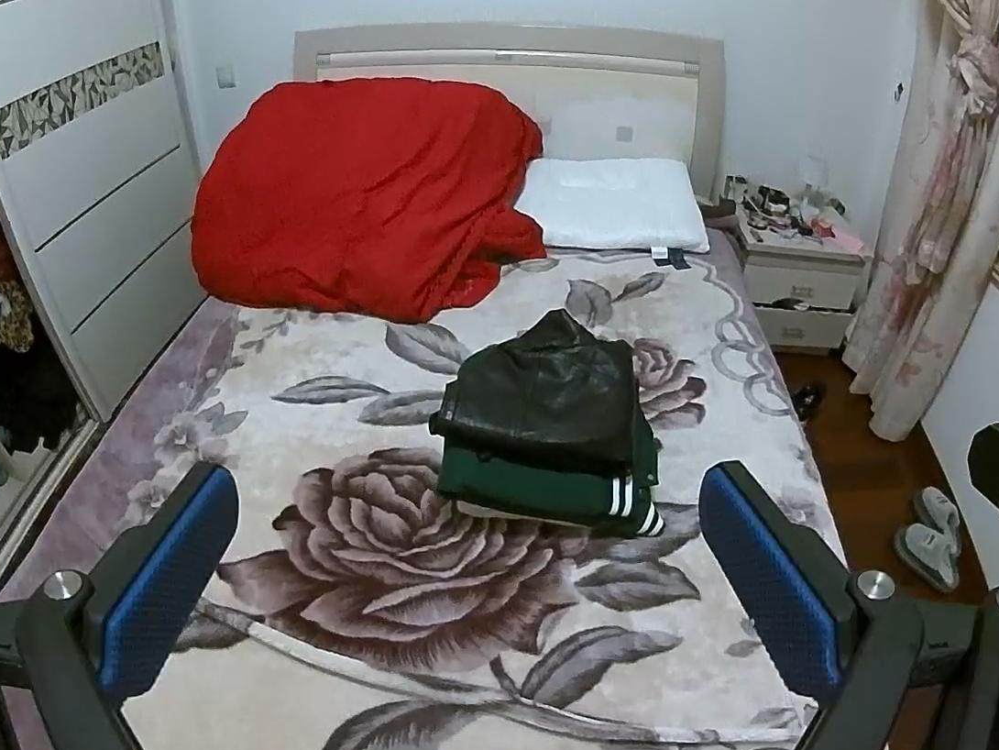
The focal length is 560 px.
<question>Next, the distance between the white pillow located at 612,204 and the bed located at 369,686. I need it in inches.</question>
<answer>about 53.0 in</answer>
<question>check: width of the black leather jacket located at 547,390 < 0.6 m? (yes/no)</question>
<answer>yes</answer>
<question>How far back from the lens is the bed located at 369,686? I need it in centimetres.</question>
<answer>about 60.0 cm</answer>
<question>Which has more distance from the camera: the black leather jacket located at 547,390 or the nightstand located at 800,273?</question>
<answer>the nightstand</answer>
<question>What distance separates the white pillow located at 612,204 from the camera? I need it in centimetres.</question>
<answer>about 155.4 cm</answer>
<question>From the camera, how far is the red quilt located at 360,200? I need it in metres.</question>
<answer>about 1.344 m</answer>
